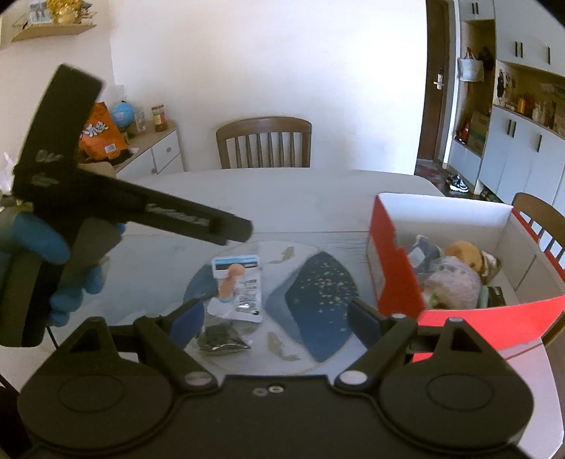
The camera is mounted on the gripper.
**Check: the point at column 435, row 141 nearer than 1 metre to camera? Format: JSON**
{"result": false}

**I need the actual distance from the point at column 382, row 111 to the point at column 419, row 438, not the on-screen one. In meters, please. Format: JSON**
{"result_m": 1.388}

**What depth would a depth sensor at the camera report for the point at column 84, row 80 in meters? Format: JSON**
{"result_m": 0.091}

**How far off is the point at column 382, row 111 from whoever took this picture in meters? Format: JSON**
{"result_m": 1.127}

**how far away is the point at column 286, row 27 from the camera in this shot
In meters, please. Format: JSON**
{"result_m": 0.910}

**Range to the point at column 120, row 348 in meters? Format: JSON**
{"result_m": 0.079}

